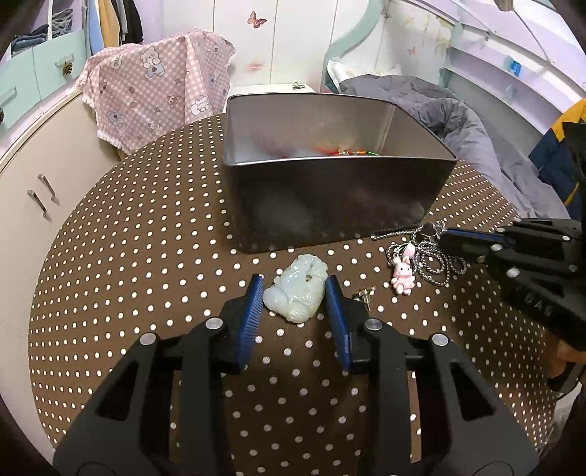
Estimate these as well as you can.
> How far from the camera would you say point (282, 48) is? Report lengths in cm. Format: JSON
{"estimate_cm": 115.1}
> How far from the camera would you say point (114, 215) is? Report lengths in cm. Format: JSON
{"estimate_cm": 14.7}
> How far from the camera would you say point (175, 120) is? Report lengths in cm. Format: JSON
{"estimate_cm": 71.8}
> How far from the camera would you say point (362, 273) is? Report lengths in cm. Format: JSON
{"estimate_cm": 13.5}
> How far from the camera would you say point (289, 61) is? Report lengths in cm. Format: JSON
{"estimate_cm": 123.5}
